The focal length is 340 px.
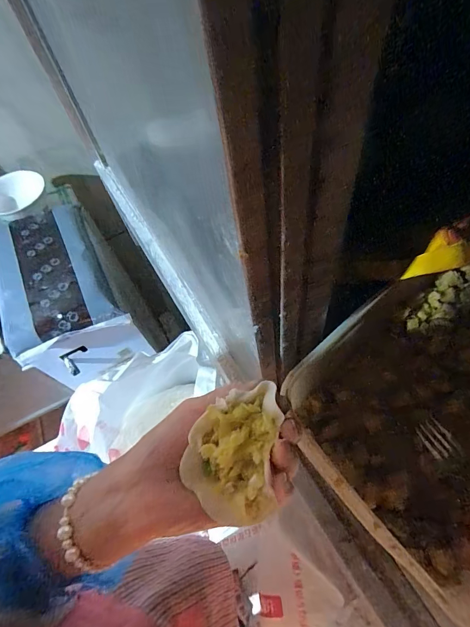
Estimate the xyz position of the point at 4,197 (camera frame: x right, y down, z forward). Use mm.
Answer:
(-536, -269, 879)

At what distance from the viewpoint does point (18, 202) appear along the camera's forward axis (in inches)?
34.96

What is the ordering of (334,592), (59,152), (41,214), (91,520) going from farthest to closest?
(59,152) > (41,214) > (334,592) > (91,520)

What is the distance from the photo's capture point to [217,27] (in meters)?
0.093

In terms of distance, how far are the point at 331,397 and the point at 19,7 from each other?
1.927 ft

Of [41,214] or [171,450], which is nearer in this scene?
[171,450]

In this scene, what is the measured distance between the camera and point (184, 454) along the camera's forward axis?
236 millimetres

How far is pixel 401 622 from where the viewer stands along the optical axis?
270 mm

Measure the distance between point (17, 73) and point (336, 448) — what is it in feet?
2.877

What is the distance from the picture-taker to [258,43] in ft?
0.352

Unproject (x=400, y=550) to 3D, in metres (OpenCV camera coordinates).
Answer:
(0.109, 0.156, 0.212)

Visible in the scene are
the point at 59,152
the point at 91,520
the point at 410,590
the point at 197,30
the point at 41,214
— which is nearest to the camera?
the point at 91,520

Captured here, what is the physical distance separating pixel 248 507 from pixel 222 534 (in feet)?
2.581

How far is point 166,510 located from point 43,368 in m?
0.612

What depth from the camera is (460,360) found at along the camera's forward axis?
1.124 feet

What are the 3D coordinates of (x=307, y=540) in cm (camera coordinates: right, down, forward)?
(16.2, 49.2, 71.9)

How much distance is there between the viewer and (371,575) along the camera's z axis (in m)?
0.287

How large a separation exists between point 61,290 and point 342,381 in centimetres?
53.2

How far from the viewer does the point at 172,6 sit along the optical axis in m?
0.344

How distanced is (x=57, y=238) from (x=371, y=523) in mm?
740

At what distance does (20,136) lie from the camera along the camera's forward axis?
86.1 centimetres

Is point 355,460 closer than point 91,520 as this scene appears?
No

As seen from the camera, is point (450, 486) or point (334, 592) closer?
point (450, 486)
